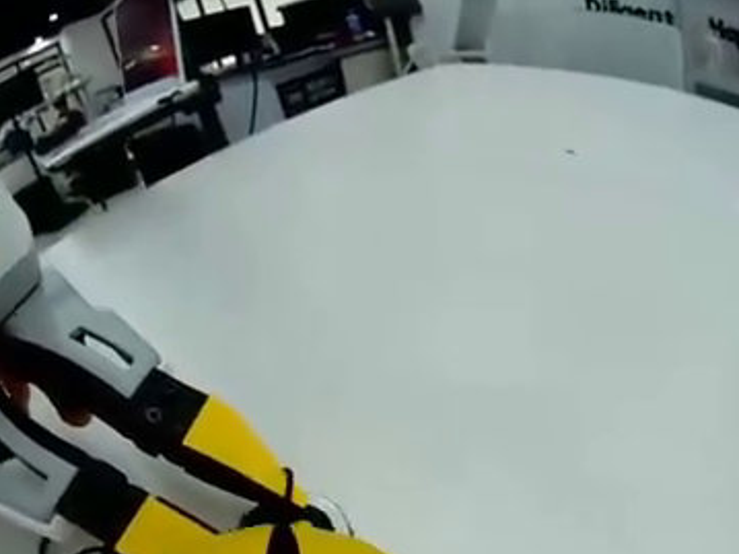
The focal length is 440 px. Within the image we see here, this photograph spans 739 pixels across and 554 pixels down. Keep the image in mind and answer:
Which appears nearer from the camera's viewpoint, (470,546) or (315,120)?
(470,546)

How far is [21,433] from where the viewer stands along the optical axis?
0.10m

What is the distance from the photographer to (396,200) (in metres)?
0.37

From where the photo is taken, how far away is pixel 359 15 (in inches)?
87.77

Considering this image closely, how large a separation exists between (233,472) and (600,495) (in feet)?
0.45

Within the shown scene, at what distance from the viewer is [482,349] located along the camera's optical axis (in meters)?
0.21

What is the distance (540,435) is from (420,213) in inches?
8.34

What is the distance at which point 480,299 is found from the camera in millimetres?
243

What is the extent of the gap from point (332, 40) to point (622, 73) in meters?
1.54

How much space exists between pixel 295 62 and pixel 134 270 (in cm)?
188.9

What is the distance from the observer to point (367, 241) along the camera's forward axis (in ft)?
1.03

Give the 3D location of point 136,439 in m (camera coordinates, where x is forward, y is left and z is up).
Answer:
(0.127, 0.079, -0.056)

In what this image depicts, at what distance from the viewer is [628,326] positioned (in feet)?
0.68

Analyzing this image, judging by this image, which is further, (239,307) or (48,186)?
(48,186)

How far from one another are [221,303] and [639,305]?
0.859 feet

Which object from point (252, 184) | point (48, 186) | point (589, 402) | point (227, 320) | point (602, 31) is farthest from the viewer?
point (48, 186)

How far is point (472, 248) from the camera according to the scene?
288 millimetres

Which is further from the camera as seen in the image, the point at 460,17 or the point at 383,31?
the point at 383,31

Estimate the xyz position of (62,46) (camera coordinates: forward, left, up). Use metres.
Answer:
(3.588, 3.333, 2.813)

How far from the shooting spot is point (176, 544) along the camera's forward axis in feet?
0.32

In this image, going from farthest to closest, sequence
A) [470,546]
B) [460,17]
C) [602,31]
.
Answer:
[460,17], [602,31], [470,546]

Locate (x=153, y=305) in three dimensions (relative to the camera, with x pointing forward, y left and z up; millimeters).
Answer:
(286, 155, -20)

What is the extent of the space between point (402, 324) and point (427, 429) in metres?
0.07
